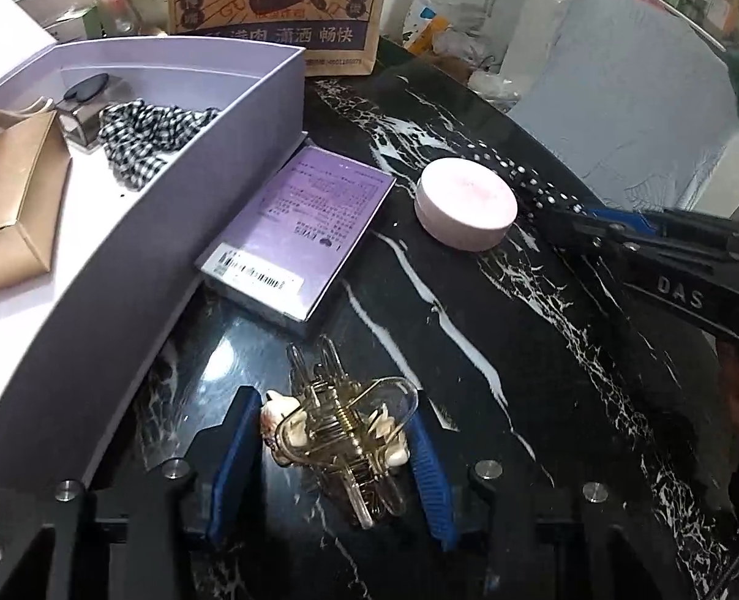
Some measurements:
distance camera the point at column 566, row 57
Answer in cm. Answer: 55.6 cm or so.
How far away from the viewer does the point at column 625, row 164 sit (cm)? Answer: Approximately 55.5 cm.
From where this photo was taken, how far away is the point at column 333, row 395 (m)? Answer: 0.103 m, roughly.
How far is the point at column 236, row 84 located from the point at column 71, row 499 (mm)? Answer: Around 213 mm, point to point.
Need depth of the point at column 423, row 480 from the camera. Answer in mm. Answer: Looks like 89 mm.
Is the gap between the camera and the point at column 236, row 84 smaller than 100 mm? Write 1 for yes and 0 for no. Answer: 0
